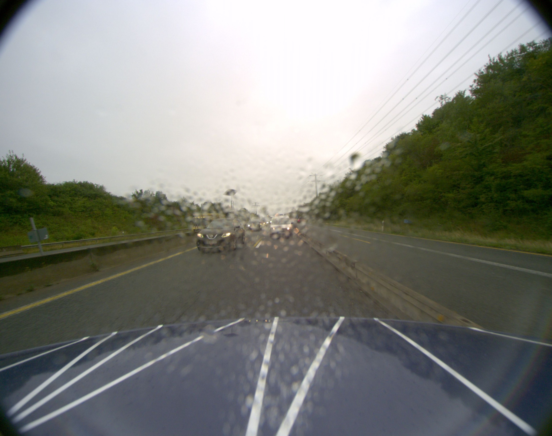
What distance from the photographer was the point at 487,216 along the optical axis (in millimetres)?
11436

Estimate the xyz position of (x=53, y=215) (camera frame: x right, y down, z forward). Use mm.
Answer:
(-33522, -699, 29130)

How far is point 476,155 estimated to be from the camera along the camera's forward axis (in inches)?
487

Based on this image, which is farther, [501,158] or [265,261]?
[501,158]

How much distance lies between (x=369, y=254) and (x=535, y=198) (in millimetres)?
8765

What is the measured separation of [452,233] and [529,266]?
802 centimetres

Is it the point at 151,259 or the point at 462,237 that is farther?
the point at 462,237

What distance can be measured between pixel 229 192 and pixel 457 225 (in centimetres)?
2741

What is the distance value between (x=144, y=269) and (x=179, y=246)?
4.92 m

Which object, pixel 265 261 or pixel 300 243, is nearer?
pixel 265 261

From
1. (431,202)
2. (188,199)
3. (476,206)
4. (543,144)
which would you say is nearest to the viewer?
(543,144)

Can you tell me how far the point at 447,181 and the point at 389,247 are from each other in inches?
398

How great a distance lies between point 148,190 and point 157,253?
53578mm

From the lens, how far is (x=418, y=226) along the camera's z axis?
16.6 meters

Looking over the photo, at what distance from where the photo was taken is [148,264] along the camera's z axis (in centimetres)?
782

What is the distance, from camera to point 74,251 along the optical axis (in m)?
19.1

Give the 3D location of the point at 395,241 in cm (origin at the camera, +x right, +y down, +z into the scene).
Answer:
(737, 130, 1203)

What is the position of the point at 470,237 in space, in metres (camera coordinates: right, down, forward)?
(11.31, 0.99, 11.32)

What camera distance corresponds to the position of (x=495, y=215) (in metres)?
11.2

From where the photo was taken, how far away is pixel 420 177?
21.7 m

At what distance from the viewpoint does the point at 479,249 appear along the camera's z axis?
27.9 feet

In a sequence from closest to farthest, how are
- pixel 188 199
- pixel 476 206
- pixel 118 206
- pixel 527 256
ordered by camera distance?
pixel 527 256 → pixel 476 206 → pixel 118 206 → pixel 188 199

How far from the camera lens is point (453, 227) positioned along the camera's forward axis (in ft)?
43.1
